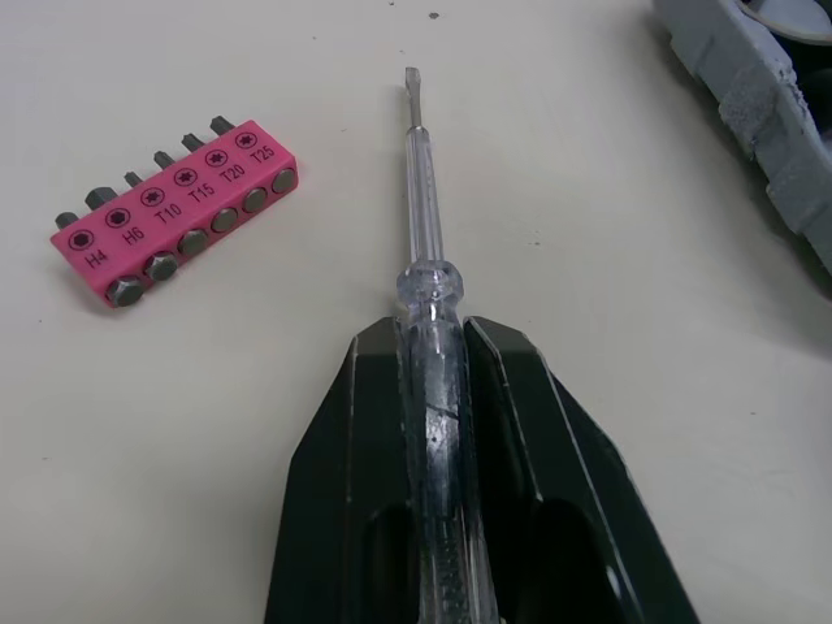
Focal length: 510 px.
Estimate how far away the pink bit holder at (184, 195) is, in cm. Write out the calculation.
True size ≈ 5.5 cm
Edge pixels: (77, 272), (270, 135)
Size in pixels = sqrt((270 - 77)^2 + (272 - 135)^2) = 237 px
Distance = focal length * true size / size in pixels = 510 * 5.5 / 237 = 11.8 cm
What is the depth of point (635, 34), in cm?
16.5
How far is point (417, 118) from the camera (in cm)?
13.9
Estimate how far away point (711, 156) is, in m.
0.138
